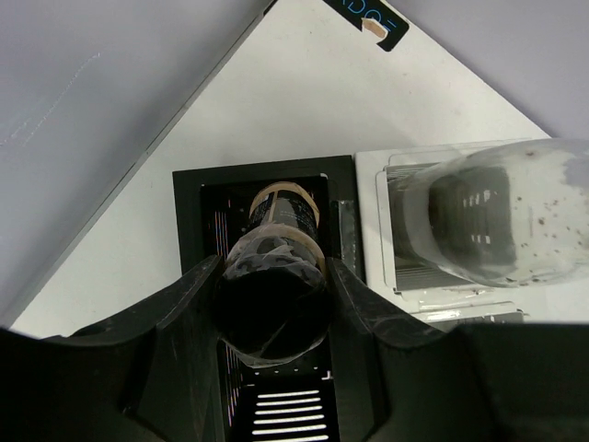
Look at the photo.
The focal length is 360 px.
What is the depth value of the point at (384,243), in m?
Depth: 0.213 m.
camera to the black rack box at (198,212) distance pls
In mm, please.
The camera is 214 mm from the black rack box at (198,212).
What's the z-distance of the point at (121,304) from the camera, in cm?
I'd say 34.4 cm.
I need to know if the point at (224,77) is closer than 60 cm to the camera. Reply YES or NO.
YES.
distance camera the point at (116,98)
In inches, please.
11.4 in.
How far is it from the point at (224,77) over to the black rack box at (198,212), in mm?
187 mm or so.
